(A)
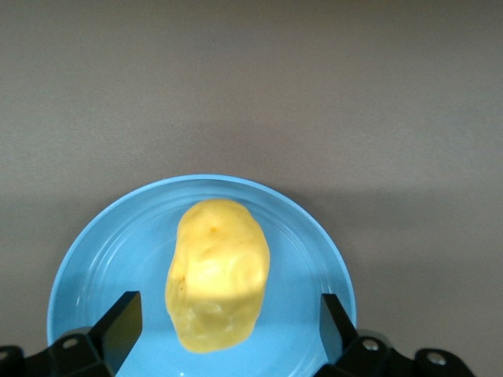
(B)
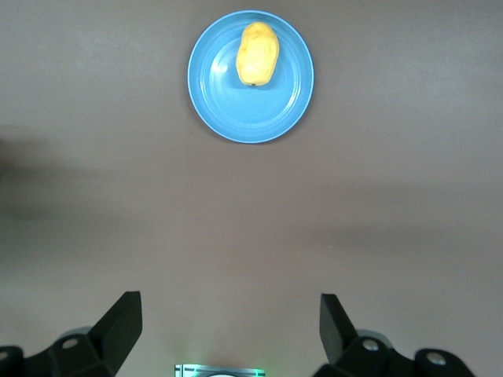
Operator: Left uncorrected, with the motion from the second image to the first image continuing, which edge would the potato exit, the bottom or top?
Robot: Bottom.
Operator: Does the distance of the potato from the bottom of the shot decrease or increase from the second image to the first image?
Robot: Decrease.
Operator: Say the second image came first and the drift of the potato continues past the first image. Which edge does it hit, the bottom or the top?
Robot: The bottom.
